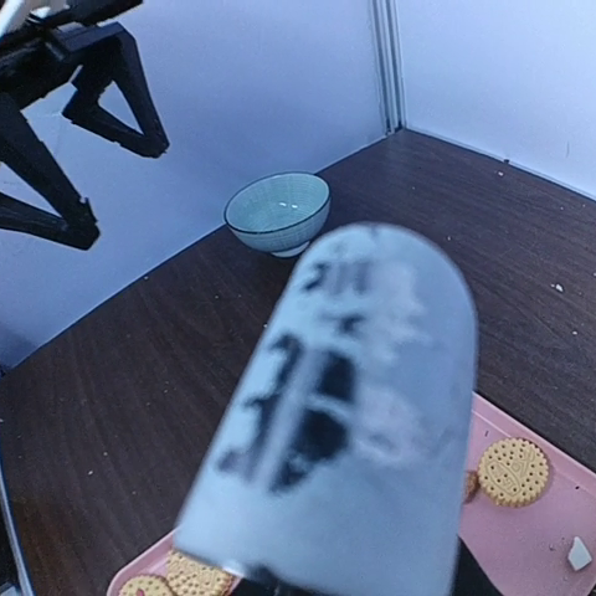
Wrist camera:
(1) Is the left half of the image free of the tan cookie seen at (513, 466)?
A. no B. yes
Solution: B
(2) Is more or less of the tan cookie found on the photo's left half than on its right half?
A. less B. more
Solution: A
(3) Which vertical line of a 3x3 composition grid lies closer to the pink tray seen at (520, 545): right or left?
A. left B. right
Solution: B
